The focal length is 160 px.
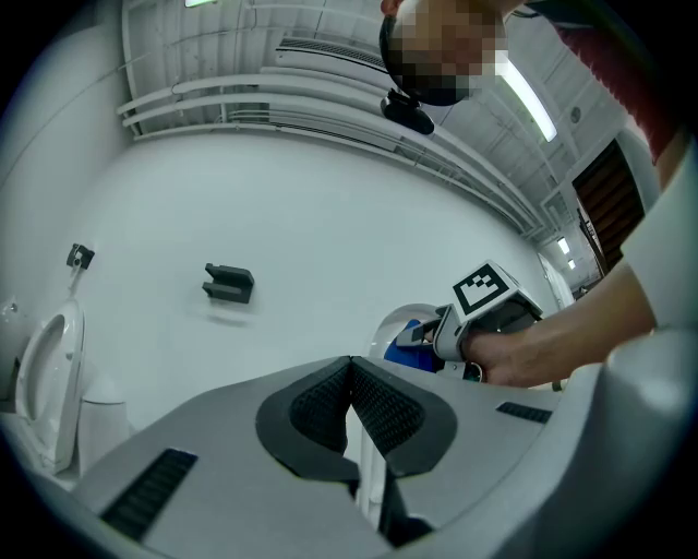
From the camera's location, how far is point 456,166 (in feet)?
5.058

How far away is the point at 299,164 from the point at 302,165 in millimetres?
29

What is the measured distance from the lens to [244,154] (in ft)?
3.289

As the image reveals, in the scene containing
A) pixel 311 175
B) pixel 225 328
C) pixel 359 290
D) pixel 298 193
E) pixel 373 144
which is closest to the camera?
pixel 225 328

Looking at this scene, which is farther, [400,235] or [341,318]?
[400,235]

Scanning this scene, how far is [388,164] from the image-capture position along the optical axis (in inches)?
59.78

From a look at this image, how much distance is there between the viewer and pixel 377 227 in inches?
38.94

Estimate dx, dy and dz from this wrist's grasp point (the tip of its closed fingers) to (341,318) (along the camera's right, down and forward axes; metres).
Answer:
(-0.038, 0.115, 0.558)

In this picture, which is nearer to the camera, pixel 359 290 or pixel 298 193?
pixel 359 290

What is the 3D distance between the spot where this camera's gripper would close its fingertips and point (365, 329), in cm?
59.2

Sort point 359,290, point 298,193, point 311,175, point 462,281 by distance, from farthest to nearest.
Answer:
point 311,175, point 298,193, point 359,290, point 462,281

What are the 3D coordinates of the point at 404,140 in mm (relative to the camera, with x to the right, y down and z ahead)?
(574, -1437, 1374)

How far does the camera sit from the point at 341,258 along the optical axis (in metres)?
0.805

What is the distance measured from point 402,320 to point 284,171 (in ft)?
3.961

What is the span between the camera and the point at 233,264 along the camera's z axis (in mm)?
632

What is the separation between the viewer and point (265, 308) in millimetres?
597

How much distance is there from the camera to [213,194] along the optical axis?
0.763 m

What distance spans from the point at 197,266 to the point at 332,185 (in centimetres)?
95.6

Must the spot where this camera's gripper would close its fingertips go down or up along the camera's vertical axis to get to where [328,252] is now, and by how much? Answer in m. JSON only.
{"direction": "up", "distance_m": 0.176}

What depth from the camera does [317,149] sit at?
1.281 metres

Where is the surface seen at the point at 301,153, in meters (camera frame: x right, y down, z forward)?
(-0.405, -1.062, 1.178)

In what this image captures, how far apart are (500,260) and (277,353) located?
6.978 ft

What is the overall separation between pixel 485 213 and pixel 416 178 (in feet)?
4.201

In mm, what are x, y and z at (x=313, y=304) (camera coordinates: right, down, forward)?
(-146, 109, 661)

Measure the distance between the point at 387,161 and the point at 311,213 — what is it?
1296 mm

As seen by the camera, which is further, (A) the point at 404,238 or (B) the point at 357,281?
(A) the point at 404,238

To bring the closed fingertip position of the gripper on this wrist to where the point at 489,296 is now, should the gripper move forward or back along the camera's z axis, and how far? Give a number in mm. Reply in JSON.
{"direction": "forward", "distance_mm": 31}
